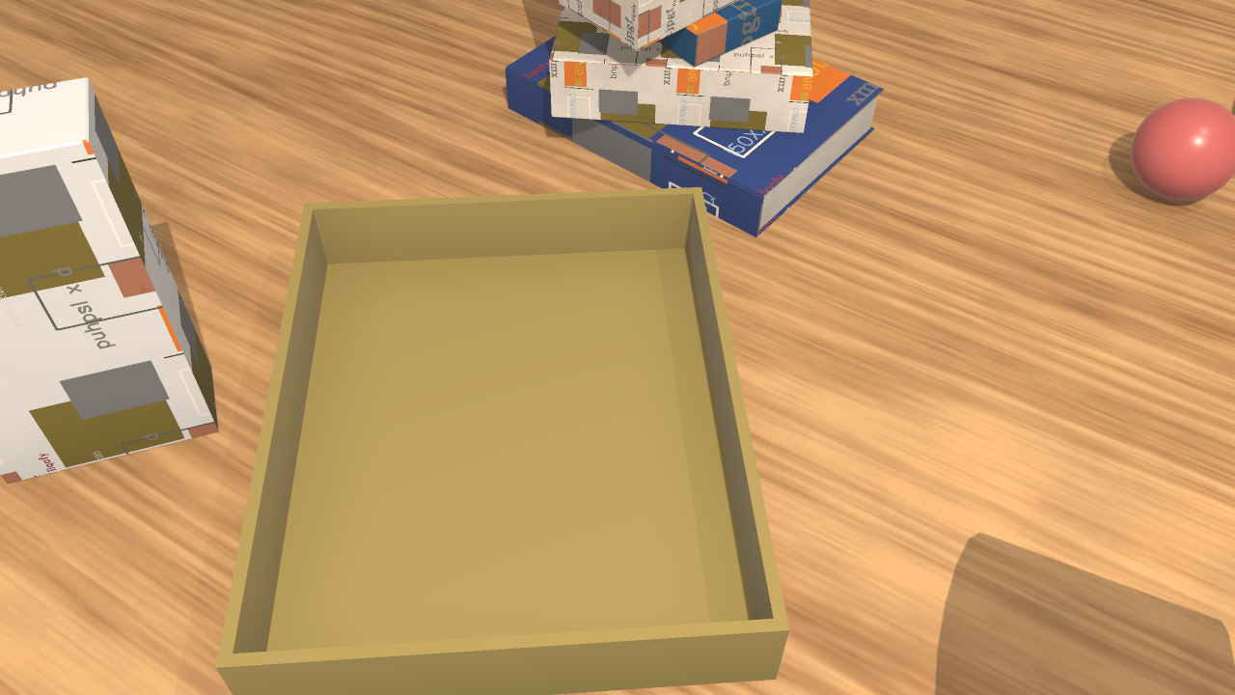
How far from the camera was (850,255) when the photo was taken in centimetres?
57.4

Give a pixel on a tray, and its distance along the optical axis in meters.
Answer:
[504, 458], 0.477 meters

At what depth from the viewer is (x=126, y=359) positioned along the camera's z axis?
1.445 ft

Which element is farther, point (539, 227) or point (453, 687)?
point (539, 227)

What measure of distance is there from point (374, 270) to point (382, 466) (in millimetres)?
129

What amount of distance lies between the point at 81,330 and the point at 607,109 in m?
0.302

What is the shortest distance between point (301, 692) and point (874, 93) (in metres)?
0.454

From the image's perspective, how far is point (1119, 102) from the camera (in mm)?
671

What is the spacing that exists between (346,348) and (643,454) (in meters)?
0.159

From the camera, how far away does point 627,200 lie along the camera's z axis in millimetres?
544

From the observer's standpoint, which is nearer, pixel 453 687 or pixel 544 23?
pixel 453 687

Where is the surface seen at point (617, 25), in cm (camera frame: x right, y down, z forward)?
(0.0, -16.7, 54.5)

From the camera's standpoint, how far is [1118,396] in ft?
1.670

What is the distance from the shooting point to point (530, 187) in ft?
2.001

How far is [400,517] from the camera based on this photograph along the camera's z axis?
456 millimetres

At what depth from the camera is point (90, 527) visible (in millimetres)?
455

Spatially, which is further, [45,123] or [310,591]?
[310,591]

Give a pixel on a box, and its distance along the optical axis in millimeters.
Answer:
[85,298], 412 millimeters

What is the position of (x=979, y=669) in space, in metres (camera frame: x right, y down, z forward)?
(0.143, 0.127, 0.415)
